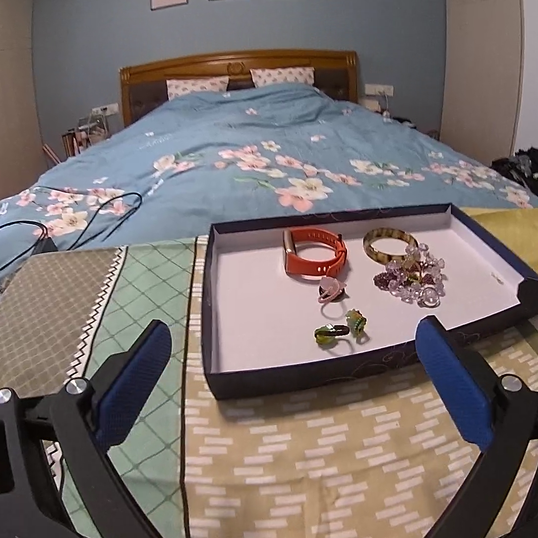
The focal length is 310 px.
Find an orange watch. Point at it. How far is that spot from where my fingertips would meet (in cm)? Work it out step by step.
Where the fingertips would meet: at (292, 314), depth ~ 13.1 cm
Orange watch: at (296, 265), depth ~ 27.4 cm
Ahead = object depth - fingertip depth = 27.4 - 13.1 = 14.3 cm
Right of the fingertips ~ 0.3 cm
Down from the fingertips ~ -0.7 cm
Distance = sqrt(ahead**2 + right**2 + down**2) = sqrt(14.3**2 + 0.3**2 + (-0.7)**2) = 14.3 cm
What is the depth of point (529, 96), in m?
1.358
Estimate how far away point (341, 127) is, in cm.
128.9
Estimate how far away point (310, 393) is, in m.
0.178
